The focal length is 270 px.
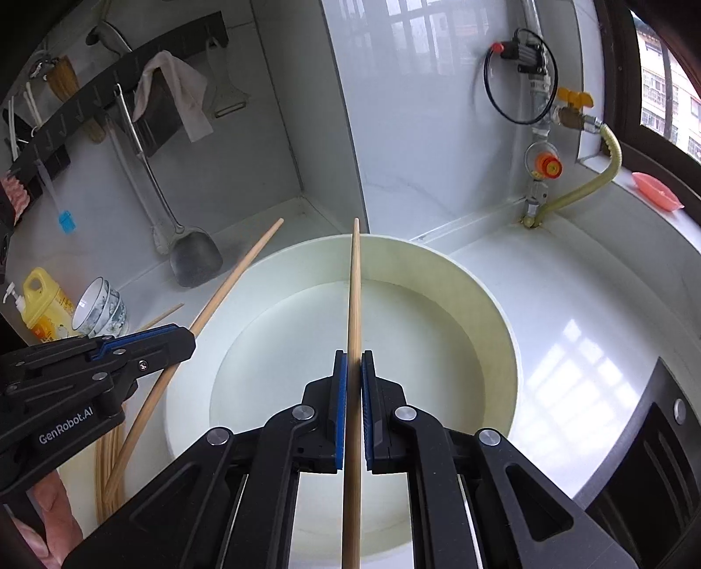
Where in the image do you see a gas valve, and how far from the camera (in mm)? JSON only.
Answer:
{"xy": [543, 161], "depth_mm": 248}

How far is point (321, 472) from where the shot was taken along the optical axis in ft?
0.215

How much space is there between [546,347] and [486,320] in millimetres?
109

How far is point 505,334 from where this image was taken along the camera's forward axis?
0.174 m

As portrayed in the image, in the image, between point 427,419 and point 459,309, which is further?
point 459,309

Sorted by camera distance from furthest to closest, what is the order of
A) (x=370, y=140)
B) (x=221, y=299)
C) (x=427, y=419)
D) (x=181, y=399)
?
(x=370, y=140), (x=181, y=399), (x=221, y=299), (x=427, y=419)

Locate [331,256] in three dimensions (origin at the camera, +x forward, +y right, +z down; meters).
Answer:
(0.298, -0.023, -0.046)

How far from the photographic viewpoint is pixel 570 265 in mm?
300

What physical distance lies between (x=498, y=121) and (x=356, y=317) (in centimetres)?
32.9

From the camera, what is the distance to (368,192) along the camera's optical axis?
0.259m

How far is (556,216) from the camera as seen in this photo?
330mm

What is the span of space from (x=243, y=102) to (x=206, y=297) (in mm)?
318

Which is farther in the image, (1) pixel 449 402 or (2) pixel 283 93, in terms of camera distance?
(2) pixel 283 93

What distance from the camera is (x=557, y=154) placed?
243 mm

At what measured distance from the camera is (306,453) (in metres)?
0.066

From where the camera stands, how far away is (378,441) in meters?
0.072

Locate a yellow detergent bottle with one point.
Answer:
(41, 307)

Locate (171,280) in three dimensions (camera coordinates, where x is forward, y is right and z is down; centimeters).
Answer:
(45.2, -36.3, -3.5)

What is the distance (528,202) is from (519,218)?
0.061 metres
